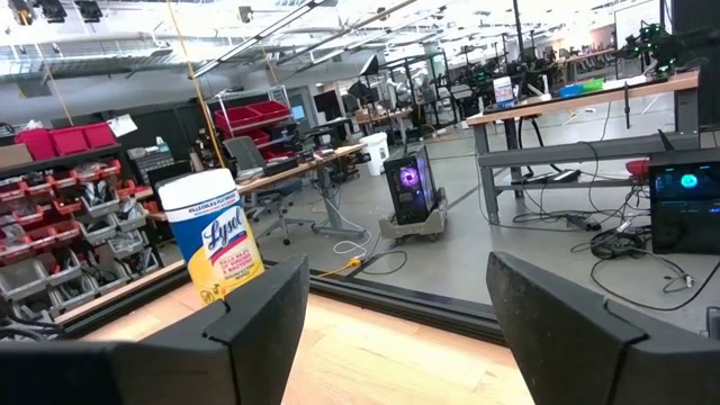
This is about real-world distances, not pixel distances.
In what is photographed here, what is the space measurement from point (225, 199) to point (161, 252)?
7.172 ft

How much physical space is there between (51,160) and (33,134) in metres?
0.135

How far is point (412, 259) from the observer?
240.8 centimetres

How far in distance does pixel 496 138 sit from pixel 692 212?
1.251 m

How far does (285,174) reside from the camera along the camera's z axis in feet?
8.317

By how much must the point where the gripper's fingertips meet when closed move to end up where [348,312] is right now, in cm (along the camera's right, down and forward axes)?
(-2.9, 12.1, 36.8)

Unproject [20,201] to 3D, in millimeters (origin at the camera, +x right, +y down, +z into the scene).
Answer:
(-1633, -15, 1741)

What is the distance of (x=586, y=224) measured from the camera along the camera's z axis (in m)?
2.235

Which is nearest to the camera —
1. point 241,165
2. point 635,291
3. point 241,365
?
point 241,365

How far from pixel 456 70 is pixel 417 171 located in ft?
9.146

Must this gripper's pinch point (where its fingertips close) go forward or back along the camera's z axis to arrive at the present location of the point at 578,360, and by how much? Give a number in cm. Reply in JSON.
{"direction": "back", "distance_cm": 4.1}

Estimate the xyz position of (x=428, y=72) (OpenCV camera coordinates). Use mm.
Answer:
(864, -1738, 4807)

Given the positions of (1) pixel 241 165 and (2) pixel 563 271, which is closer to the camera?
(2) pixel 563 271

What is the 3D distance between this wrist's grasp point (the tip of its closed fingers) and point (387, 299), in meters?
0.366

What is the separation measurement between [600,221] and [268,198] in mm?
2691

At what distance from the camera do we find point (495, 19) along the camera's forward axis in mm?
4675

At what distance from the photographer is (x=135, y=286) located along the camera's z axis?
0.737 m

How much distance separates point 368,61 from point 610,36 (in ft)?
9.307

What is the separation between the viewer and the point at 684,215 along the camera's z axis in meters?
1.764

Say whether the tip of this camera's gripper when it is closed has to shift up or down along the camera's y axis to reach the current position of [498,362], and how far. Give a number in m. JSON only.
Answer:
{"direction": "down", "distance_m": 0.123}

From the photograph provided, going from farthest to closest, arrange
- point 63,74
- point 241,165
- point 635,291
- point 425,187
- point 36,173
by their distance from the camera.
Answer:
1. point 63,74
2. point 241,165
3. point 425,187
4. point 36,173
5. point 635,291

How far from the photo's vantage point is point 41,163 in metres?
1.755

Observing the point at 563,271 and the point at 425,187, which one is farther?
the point at 425,187

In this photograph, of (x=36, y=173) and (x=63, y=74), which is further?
(x=63, y=74)

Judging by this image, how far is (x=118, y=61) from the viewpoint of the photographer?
4.180 meters

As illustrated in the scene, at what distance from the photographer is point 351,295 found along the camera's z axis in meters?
0.501

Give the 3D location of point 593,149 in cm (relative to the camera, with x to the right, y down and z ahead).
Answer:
(127.0, -30.7, 200.1)
